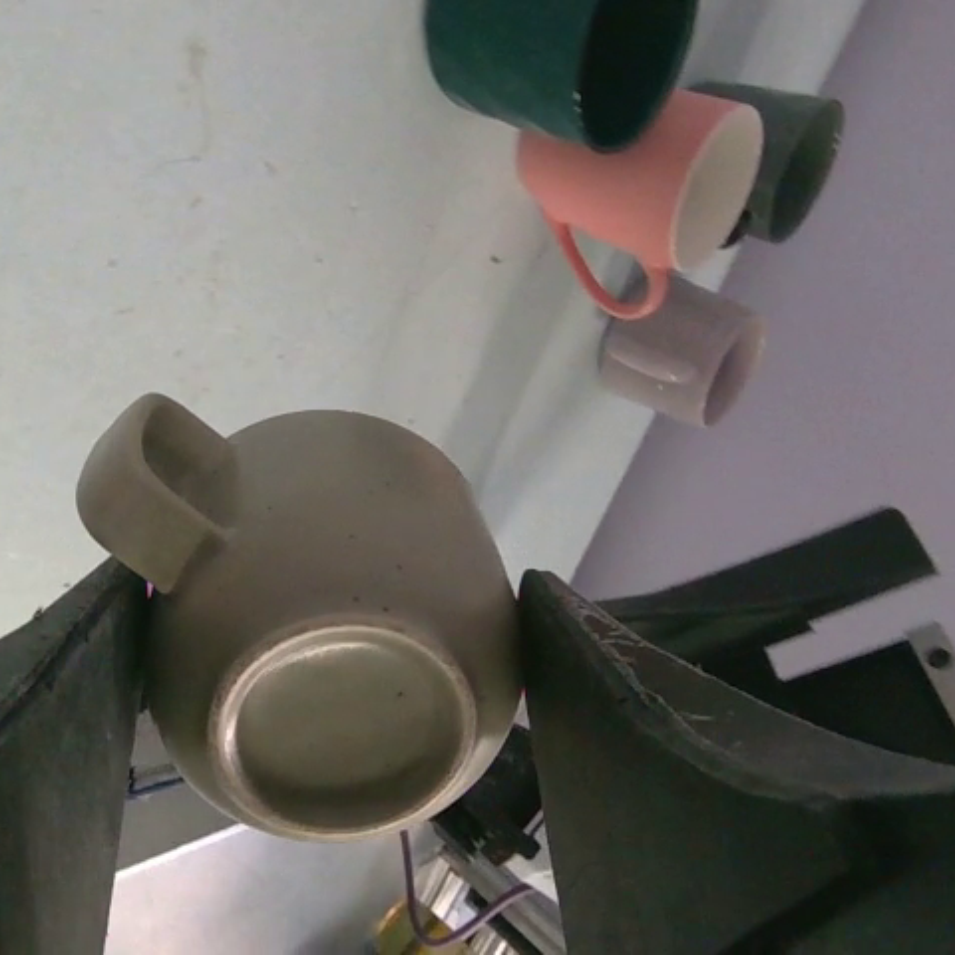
Query: Which of the handle at (156,486) or the orange mug at (653,197) is the shorter distance from the camera? Tell me briefly.
Result: Closer: the handle
Query: I'm curious how wide the cream mug at (331,681) is. Answer in cm. Tell me briefly.
Result: 5.7 cm
Query: will need to grip the handle at (156,486), how wide is it
Answer in cm. Tell me briefly.
Result: Around 2.5 cm, I'd say.
Query: Please determine how far apart the orange mug at (653,197) and the cream mug at (331,681) are. Answer in cm. Answer in a sentence.
Result: They're about 35.8 cm apart.
